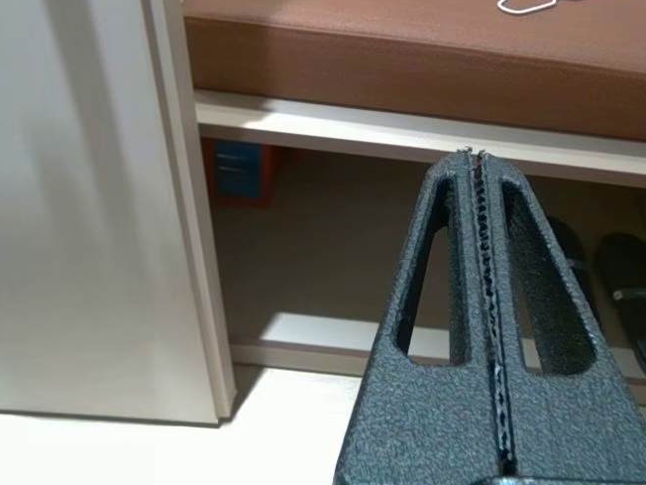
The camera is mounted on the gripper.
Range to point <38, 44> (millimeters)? ~520 millimeters.
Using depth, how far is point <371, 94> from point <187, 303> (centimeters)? ~29.5 centimeters.
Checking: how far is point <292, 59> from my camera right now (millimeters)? ~656 millimeters.
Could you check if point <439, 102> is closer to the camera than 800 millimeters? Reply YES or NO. YES.
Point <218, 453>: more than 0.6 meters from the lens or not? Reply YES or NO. YES.
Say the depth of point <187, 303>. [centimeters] ~71.6 centimeters.
